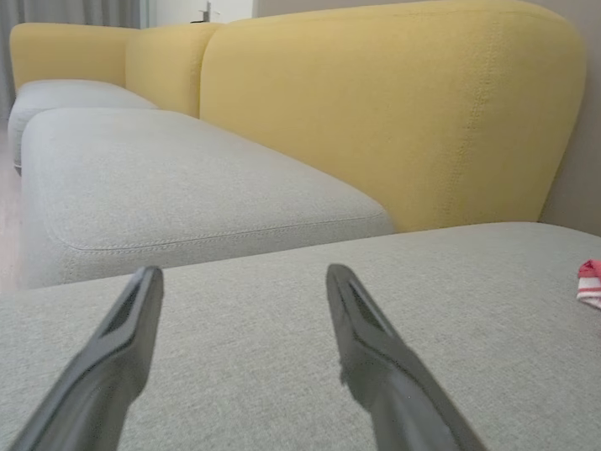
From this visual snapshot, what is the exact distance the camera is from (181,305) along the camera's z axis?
0.941 ft

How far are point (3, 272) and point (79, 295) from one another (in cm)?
90.0

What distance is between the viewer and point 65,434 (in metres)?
0.055

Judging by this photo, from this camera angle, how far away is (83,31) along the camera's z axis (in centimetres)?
239.0

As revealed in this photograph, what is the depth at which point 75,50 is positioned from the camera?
238.7cm

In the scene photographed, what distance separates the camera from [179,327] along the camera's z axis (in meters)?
0.258

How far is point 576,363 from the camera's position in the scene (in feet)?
0.916

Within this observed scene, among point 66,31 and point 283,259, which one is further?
point 66,31

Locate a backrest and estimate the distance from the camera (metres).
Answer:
(379, 97), 0.802 metres

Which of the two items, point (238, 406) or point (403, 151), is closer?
point (238, 406)

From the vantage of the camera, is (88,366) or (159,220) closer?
(88,366)

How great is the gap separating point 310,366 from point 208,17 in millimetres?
2305

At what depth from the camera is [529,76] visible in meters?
0.678

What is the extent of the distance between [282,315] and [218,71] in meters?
1.282

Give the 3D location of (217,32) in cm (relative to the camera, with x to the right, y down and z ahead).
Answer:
(-29.4, -67.7, 144.4)

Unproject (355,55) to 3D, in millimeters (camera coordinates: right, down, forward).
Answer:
(105, -337, 851)

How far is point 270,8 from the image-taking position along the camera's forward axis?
1673mm

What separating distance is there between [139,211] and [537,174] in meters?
0.689
